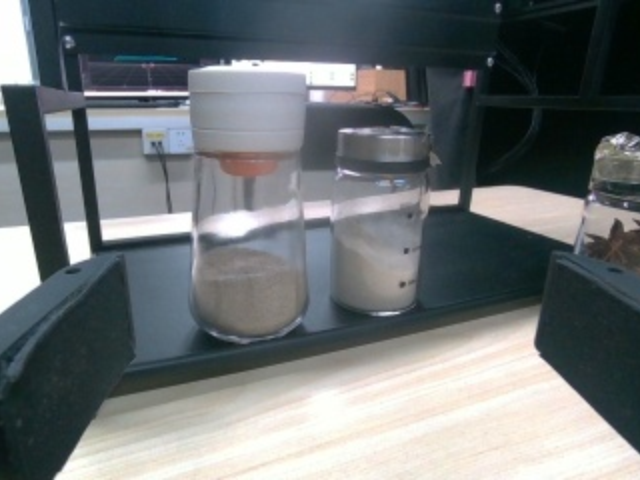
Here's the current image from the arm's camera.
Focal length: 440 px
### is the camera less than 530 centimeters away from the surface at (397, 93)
yes

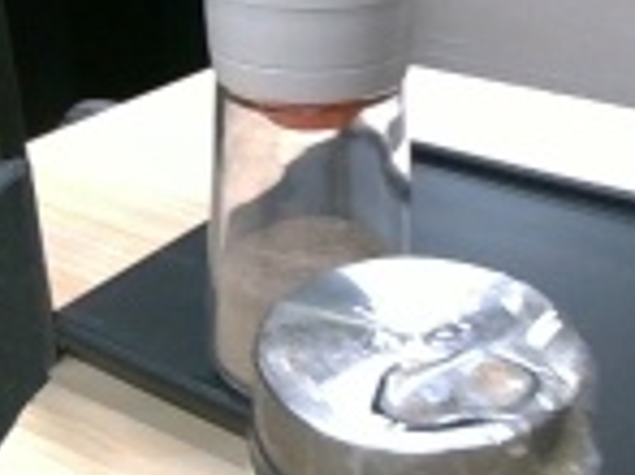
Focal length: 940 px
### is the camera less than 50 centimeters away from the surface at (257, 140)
yes

